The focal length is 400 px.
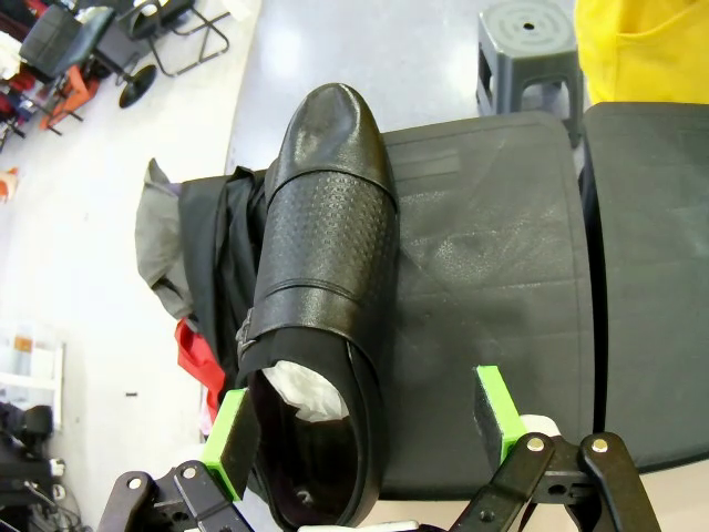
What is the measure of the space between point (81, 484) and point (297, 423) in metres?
2.173

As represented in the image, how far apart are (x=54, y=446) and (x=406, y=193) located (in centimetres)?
246.6

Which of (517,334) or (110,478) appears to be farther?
(110,478)

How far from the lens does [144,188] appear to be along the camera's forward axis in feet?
2.228

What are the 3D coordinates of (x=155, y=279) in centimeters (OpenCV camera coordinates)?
(-37.7, 1.5, 69.2)

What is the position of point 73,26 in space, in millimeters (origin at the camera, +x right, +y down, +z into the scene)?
(-1842, -1598, 1787)

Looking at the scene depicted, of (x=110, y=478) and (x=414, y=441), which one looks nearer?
(x=414, y=441)

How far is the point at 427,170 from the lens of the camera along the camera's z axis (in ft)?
0.830

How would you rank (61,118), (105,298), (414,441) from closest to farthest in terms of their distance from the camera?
(414,441)
(105,298)
(61,118)

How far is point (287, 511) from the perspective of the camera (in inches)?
7.69

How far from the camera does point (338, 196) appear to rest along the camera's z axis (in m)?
0.217

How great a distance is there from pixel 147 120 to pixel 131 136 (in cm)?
15.2

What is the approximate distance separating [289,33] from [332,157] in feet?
7.228

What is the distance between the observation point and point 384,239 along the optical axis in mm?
223

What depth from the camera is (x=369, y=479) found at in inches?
7.11

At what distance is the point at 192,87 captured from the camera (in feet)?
6.741

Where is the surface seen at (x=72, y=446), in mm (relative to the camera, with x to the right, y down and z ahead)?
(-1510, 926, 1616)

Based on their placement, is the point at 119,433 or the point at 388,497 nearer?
the point at 388,497

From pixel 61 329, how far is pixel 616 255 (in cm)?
250.3

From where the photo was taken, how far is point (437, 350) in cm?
25.0

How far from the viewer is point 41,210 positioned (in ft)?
7.637

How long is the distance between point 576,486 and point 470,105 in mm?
1643

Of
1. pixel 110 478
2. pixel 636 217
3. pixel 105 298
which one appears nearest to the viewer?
pixel 636 217
